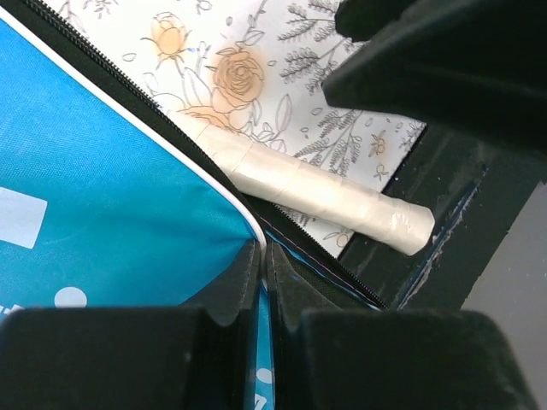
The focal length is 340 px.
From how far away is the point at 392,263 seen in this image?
23.3cm

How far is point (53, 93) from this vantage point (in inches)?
4.59

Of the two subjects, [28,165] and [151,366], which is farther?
[28,165]

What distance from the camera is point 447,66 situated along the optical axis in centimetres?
9.7

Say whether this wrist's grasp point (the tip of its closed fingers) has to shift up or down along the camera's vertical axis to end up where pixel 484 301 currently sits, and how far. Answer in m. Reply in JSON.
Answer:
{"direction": "down", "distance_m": 0.059}

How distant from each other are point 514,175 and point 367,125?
0.14 metres

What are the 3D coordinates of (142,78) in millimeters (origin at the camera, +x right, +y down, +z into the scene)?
(-60, -62, 160)

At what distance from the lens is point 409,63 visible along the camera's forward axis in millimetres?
100

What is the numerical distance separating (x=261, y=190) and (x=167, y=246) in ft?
0.19

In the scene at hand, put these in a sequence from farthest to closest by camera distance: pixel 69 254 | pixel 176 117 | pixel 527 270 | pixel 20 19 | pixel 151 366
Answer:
pixel 527 270
pixel 176 117
pixel 69 254
pixel 20 19
pixel 151 366

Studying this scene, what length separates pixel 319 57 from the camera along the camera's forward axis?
0.19m

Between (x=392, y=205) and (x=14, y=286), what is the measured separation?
0.626ft

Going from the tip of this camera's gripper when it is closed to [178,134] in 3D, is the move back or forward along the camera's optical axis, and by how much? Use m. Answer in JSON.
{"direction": "back", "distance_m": 0.021}

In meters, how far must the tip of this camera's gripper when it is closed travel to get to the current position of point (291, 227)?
0.04

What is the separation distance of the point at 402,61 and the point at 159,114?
87 mm

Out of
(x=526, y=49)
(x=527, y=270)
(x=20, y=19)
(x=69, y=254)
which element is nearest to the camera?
(x=526, y=49)

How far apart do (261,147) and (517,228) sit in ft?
0.77

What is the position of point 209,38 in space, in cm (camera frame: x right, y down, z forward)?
(-2.9, -8.5, 16.7)

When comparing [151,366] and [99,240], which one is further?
[99,240]

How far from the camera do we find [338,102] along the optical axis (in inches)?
4.98

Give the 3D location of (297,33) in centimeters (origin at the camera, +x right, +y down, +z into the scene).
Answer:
(1.7, -9.5, 18.2)

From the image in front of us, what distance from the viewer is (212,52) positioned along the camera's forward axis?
0.17 meters

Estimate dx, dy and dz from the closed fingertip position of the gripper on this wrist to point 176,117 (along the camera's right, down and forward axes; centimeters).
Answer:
(-4.3, -6.2, 1.4)

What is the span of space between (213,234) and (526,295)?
0.974ft

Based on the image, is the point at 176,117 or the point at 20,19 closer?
the point at 20,19

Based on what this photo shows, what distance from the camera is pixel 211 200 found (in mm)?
134

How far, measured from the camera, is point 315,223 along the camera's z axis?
20.4cm
